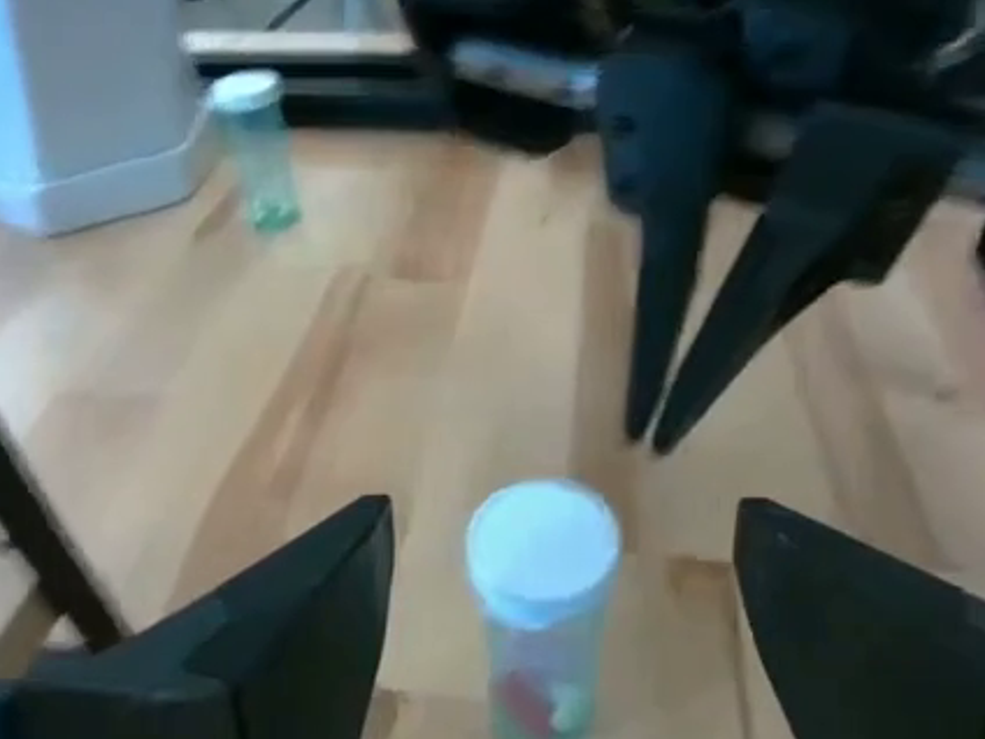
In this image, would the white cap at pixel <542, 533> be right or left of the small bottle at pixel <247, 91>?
right
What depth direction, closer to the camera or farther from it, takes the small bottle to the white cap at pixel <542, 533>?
closer
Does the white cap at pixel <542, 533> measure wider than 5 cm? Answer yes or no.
no
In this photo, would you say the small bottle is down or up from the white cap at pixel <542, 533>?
up
